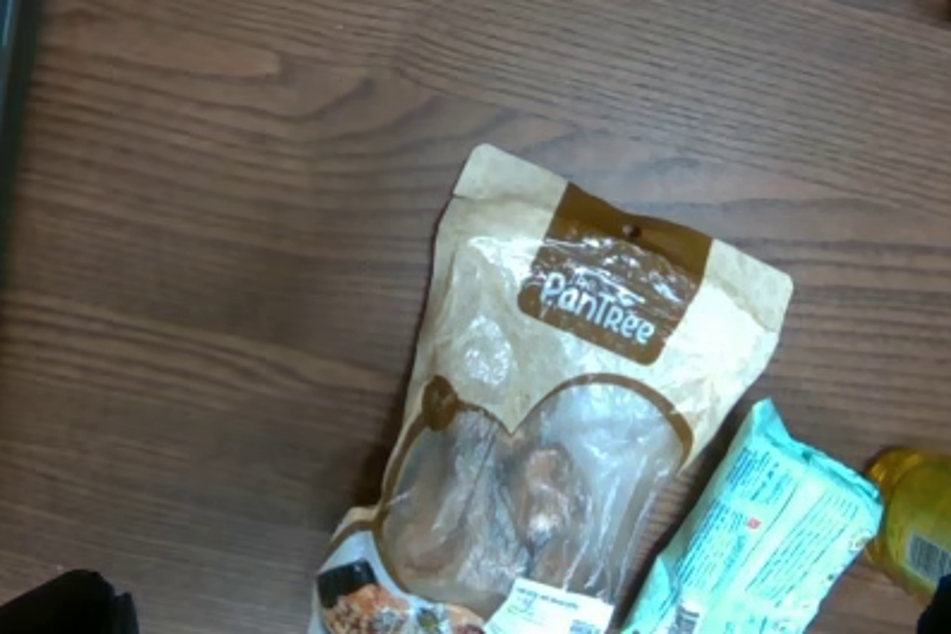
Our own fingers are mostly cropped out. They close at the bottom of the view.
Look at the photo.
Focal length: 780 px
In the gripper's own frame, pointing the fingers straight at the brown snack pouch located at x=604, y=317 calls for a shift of 1.7 in right and 2.5 in down.
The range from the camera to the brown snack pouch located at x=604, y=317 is 13.1 in.
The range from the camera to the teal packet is 13.2 in.
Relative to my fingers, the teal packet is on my right.
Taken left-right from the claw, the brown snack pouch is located 1.7 in right.
